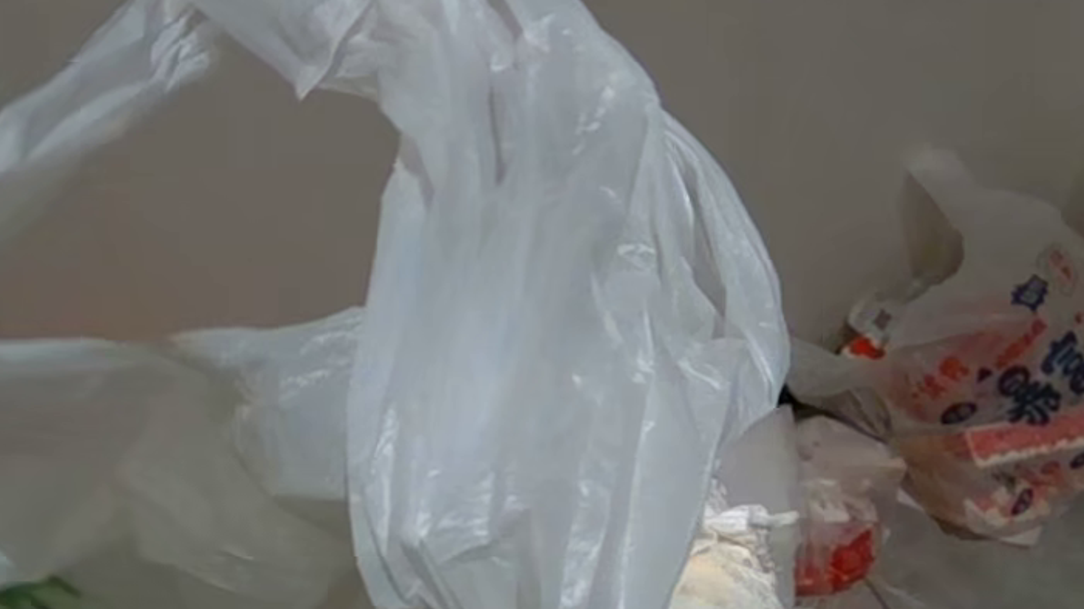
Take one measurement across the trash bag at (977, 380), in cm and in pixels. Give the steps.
True size ~ 27.1 cm
Endpoints: (909, 476), (1080, 237)
Apparent size = sqrt((1080 - 909)**2 + (476 - 237)**2) = 294 px
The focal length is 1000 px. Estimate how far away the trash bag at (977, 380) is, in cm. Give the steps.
Depth = focal length * true size / apparent size = 1000 * 27.1 / 294 = 92.2 cm
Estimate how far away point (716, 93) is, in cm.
81.7
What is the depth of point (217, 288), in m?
0.773
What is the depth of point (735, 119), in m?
0.840
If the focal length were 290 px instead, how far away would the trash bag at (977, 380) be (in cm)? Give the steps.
Depth = focal length * true size / apparent size = 290 * 27.1 / 294 = 26.7 cm
